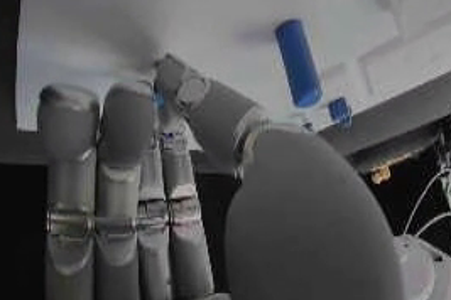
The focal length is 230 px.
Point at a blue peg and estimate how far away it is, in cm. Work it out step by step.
Location: (298, 64)
Edges: (287, 21), (310, 106)
Size in pixels = √((310 - 287)² + (106 - 21)²) = 88 px
Real size ≈ 4.1 cm
Depth = focal length × real size / size in pixels = 230 × 4.1 / 88 = 10.7 cm
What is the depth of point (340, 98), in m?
0.23
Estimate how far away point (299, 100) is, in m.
0.11
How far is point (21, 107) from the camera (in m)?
0.13
